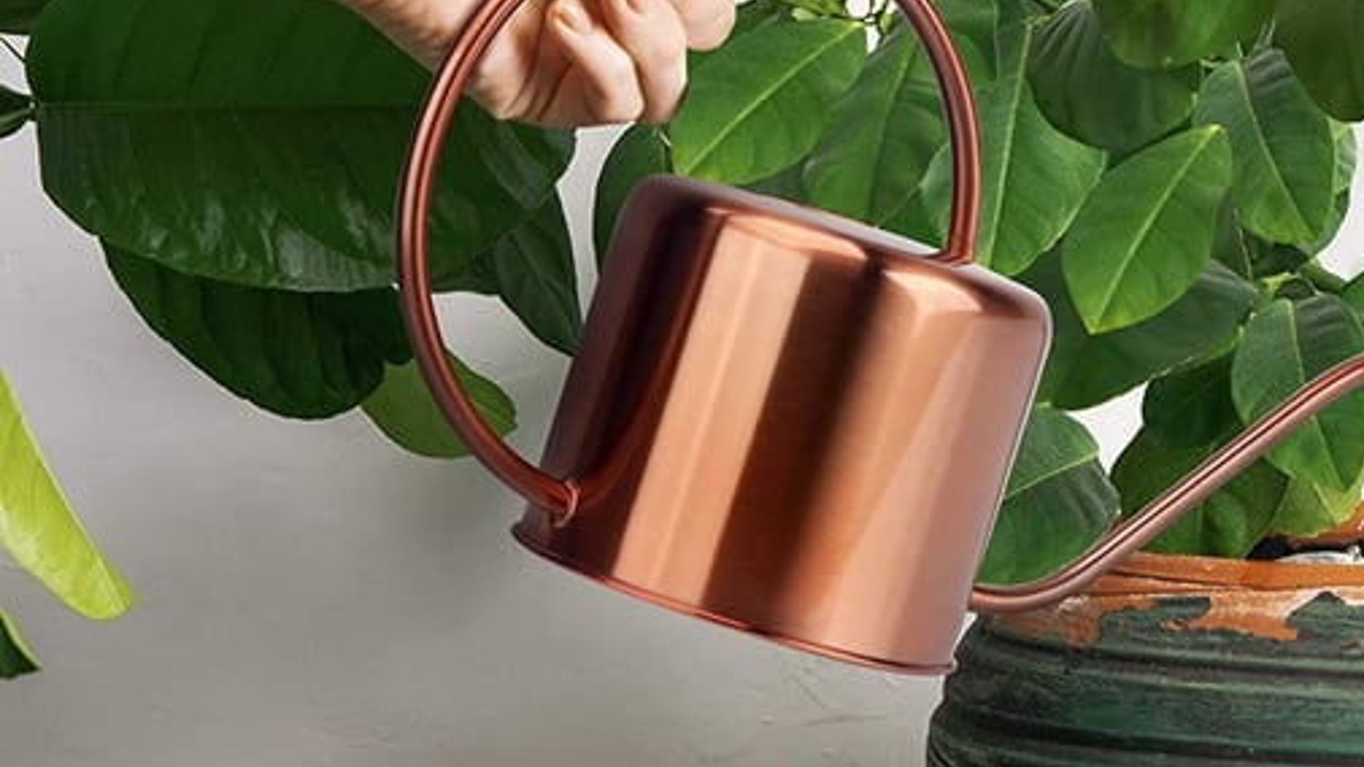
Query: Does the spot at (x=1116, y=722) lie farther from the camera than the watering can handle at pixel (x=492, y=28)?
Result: yes
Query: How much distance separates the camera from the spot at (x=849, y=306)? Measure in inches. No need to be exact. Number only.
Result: 36
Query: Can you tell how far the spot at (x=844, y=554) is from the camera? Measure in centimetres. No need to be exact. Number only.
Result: 91
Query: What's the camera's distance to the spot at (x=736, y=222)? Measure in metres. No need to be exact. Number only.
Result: 0.90
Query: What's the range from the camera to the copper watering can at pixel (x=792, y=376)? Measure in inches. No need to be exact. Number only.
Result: 36
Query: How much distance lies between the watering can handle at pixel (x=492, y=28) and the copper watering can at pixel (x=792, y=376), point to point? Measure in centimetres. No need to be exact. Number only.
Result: 10
